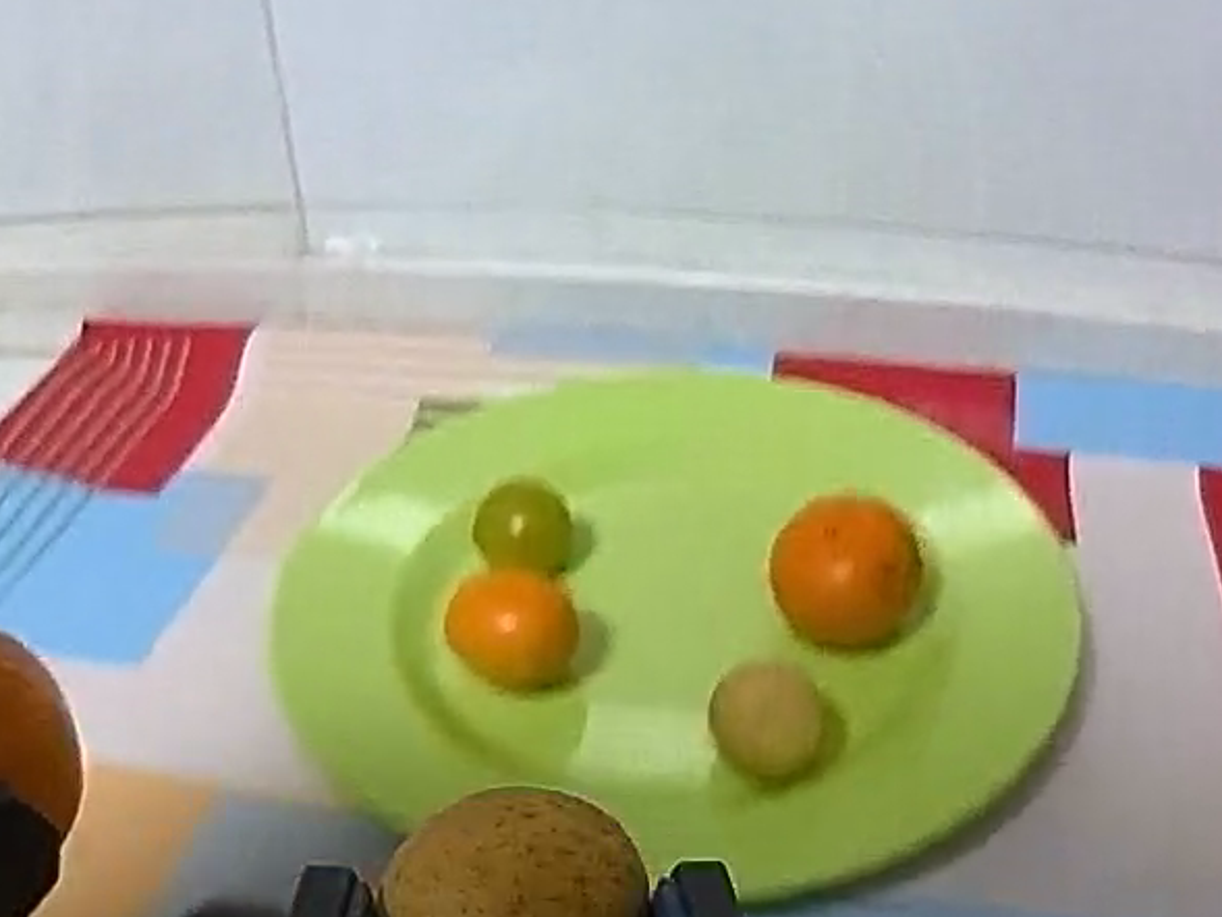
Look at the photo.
Along the image's vertical axis, the green plate at column 681, row 474 is displaced from the small yellow fruit at column 519, row 895 in this direction: up.
Horizontal move in the image needed to bring the small orange at column 843, row 567 to the green fruit at column 519, row 521: left.
The horizontal direction the small orange at column 843, row 567 must move in the image to reach the small yellow fruit at column 519, row 895 is left.
the small yellow fruit at column 519, row 895 is the destination; in depth from the camera, the green plate at column 681, row 474 goes closer
the depth move for the small yellow fruit at column 519, row 895 to reach the green fruit at column 519, row 521, relative to the camera, is farther
